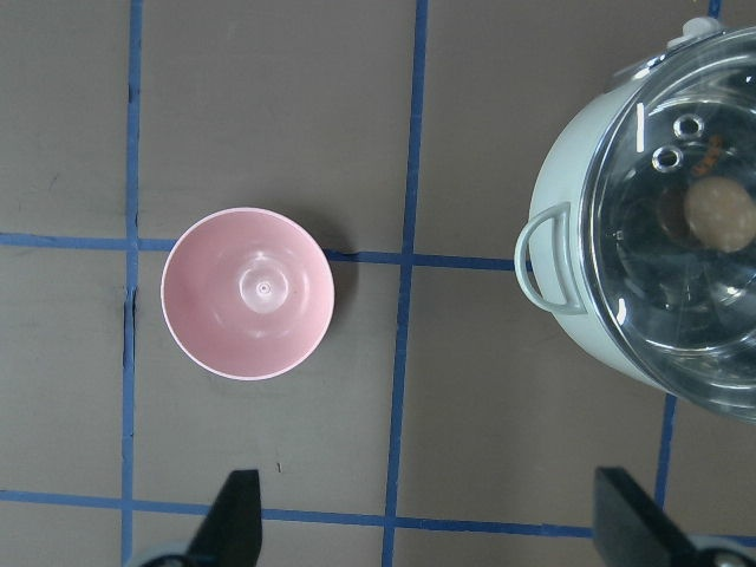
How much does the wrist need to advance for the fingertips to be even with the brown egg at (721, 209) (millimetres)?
Roughly 263 millimetres.
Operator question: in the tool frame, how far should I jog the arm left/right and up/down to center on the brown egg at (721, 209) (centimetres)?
The gripper should go 24.5 centimetres to the right and 8.8 centimetres up.
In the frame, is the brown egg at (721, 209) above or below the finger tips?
The brown egg at (721, 209) appears above the finger tips in the frame.
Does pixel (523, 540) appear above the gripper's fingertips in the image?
No.
